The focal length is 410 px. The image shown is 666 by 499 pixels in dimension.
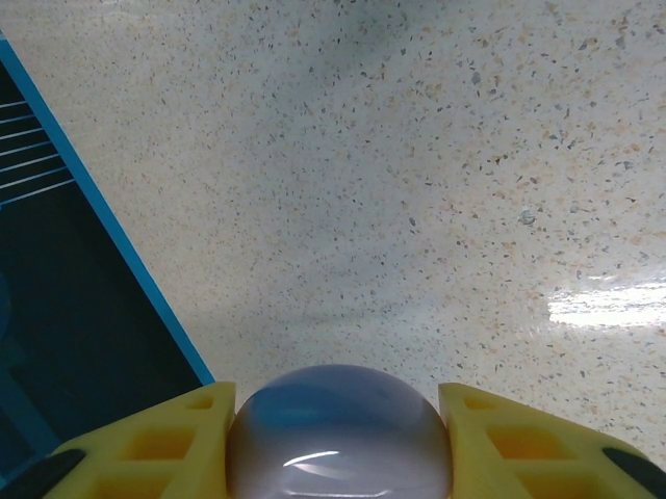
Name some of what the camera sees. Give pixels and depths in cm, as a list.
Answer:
- round lilac charging case (338,431): 7.7 cm

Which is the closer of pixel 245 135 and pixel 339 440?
pixel 339 440

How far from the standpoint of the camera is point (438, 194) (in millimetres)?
224

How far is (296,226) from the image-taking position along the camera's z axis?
0.306 m

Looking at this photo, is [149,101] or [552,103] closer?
[552,103]

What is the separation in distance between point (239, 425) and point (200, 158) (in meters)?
0.295

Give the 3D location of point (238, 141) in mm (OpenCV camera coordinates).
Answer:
(-71, -83, 302)

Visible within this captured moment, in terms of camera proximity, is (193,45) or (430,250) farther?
(193,45)

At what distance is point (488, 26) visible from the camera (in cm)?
17.3

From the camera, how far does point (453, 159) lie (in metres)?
0.210

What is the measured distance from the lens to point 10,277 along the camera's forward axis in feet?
1.578

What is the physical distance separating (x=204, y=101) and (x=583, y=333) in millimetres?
291

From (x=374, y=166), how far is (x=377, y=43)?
6.6 centimetres

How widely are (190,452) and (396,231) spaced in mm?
203

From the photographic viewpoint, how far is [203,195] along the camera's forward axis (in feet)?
1.188

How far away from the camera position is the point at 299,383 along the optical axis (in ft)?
0.283

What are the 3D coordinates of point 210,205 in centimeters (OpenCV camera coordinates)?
(-11.0, -4.3, 36.1)

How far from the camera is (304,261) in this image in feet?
1.046
